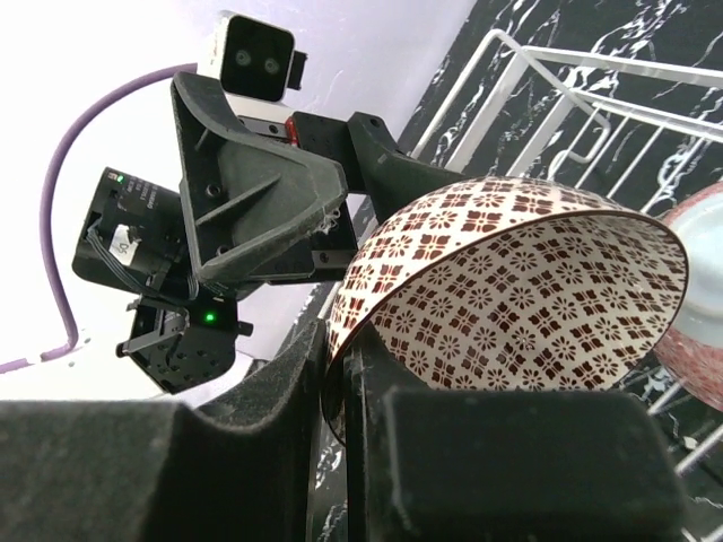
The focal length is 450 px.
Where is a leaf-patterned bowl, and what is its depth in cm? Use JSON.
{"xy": [501, 282], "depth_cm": 17.5}
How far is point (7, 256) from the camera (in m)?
0.614
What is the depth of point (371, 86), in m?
0.619
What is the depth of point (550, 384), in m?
0.177
